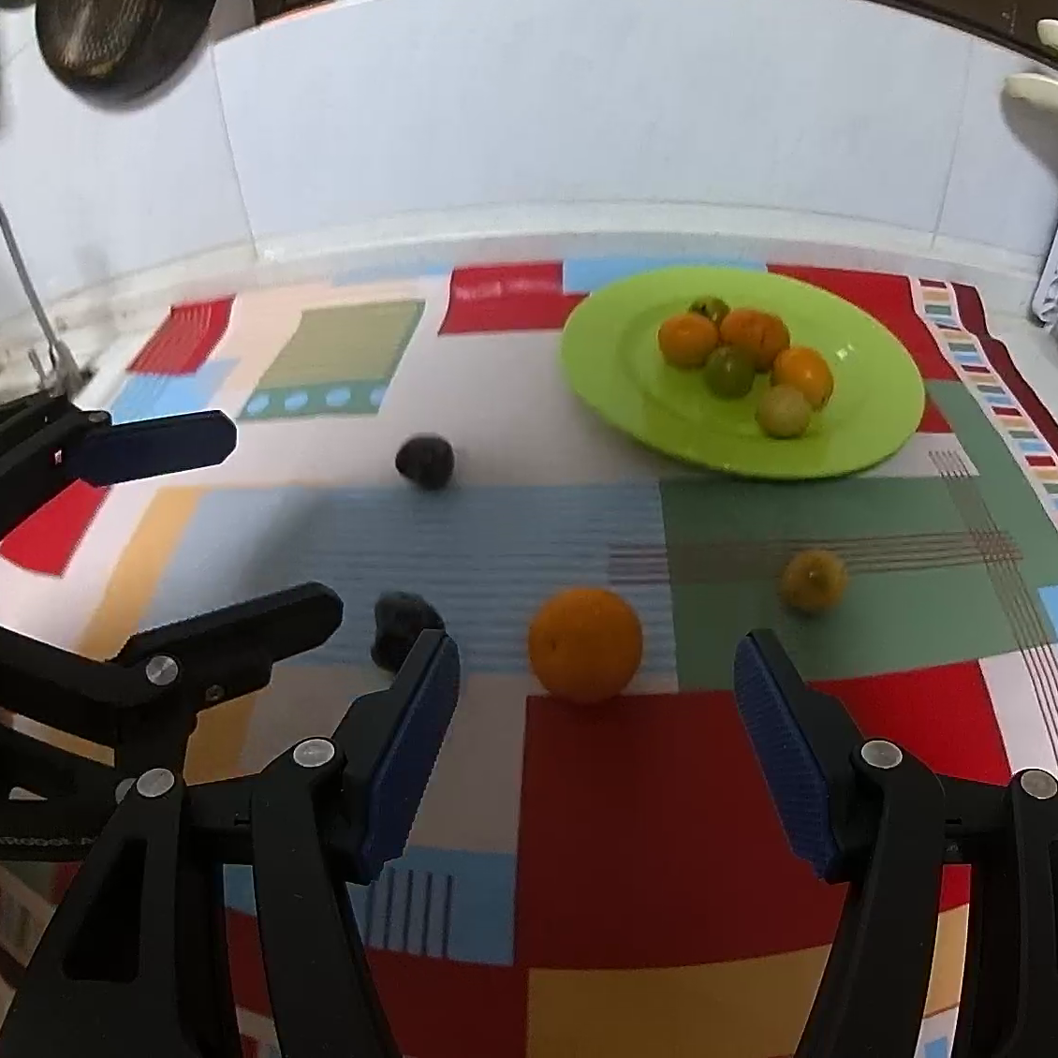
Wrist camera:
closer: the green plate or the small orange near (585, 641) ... the small orange
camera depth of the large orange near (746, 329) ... 0.310 metres
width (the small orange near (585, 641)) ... 0.038 metres
